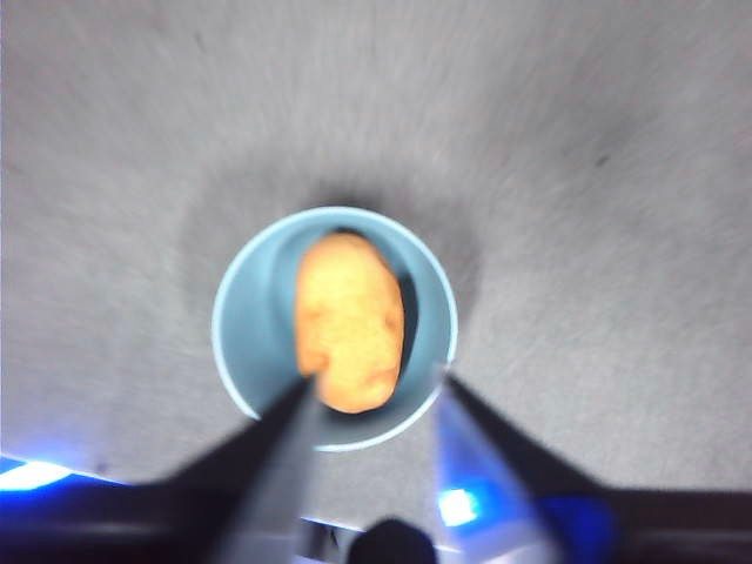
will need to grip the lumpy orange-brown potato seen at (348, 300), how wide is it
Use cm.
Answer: 5.4 centimeters
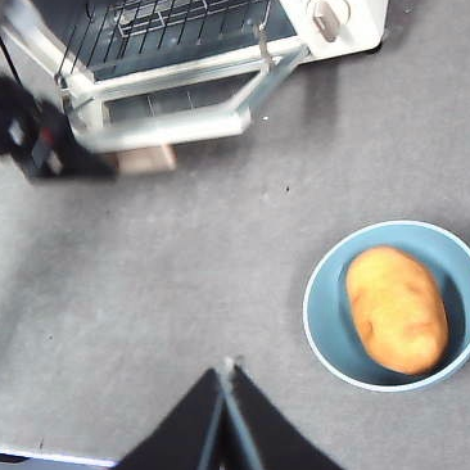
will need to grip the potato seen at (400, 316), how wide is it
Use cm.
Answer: 5.7 centimeters
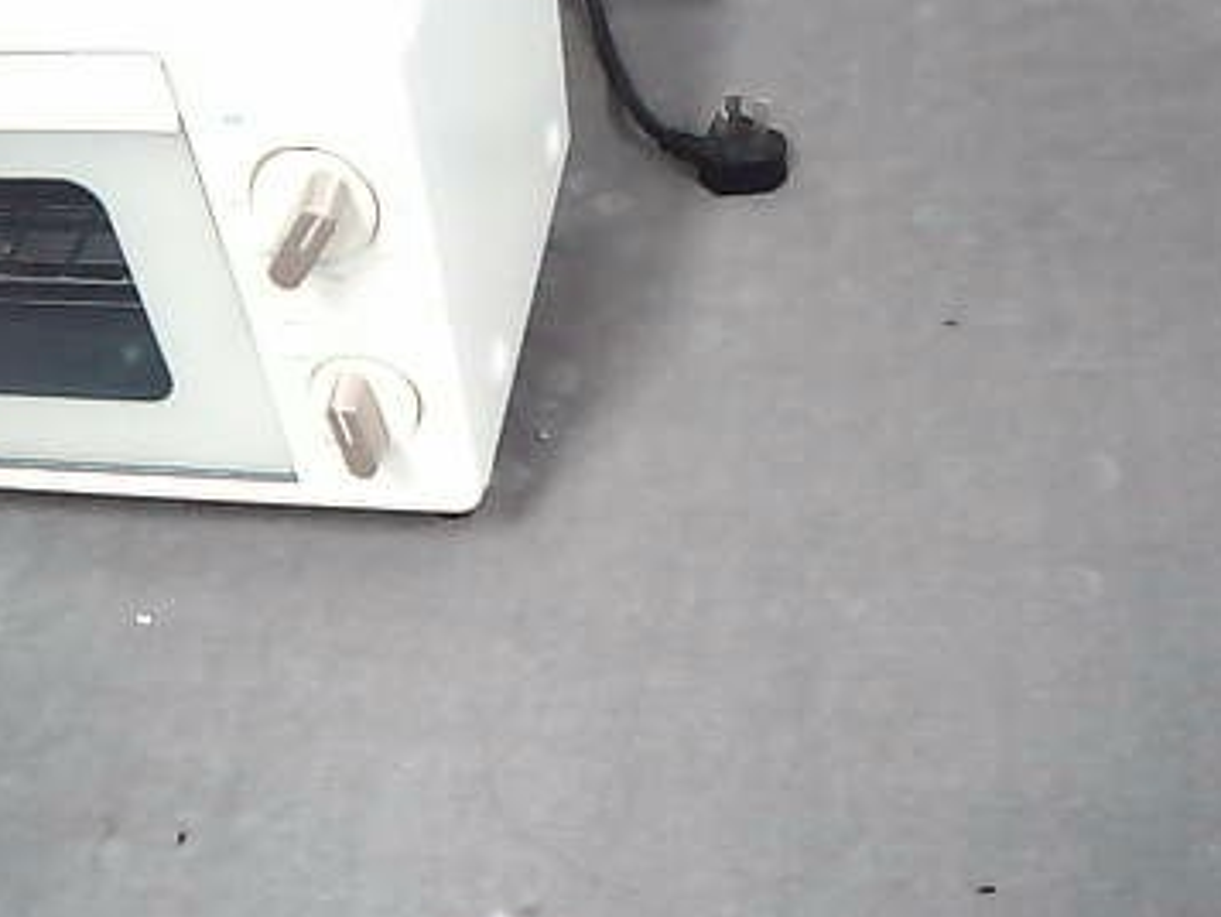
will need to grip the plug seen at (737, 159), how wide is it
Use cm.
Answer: 3.8 centimeters
